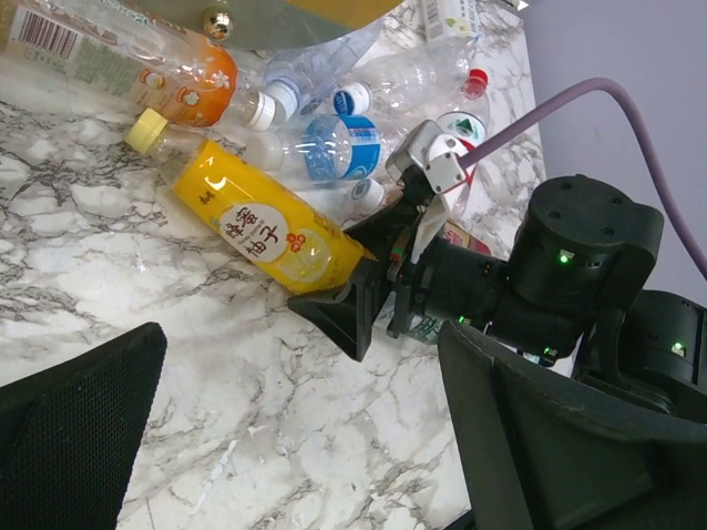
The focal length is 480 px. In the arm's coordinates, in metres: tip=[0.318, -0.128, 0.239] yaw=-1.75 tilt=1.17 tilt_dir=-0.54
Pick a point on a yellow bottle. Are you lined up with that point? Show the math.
Yellow bottle: at (290, 241)
Spot straight below the gripper: (93, 344)
Offset right in the picture ≈ 0.119 m
Offset up in the picture ≈ 0.076 m
Picture right, in the arm's axes = (cos(yaw), sin(yaw)) = (cos(-1.75), sin(-1.75)) = (-0.178, -0.984)
Picture up, in the arm's axes = (-sin(yaw), cos(yaw)) = (0.984, -0.178)
Move = offset right · picture right + offset up · picture up = 0.119 · (-0.178, -0.984) + 0.076 · (0.984, -0.178) = (0.054, -0.131) m
New position = tip + move = (0.318, -0.128) + (0.054, -0.131) = (0.372, -0.259) m
Distance to move = √(0.054² + (-0.131)²) = 0.142 m
Lined up (within 0.02 m)? 0.142 ≥ 0.02, so no
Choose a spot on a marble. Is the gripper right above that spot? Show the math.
Marble: at (27, 250)
Spot straight below the gripper: (93, 344)
Offset right in the picture ≈ -0.044 m
Offset up in the picture ≈ 0.059 m
Picture right, in the arm's axes = (cos(yaw), sin(yaw)) = (cos(-1.75), sin(-1.75)) = (-0.178, -0.984)
Picture up, in the arm's axes = (-sin(yaw), cos(yaw)) = (0.984, -0.178)
Move = offset right · picture right + offset up · picture up = -0.044 · (-0.178, -0.984) + 0.059 · (0.984, -0.178) = (0.066, 0.033) m
New position = tip + move = (0.318, -0.128) + (0.066, 0.033) = (0.384, -0.095) m
Distance to move = √(0.066² + 0.033²) = 0.074 m
Lined up (within 0.02 m)? 0.074 ≥ 0.02, so no
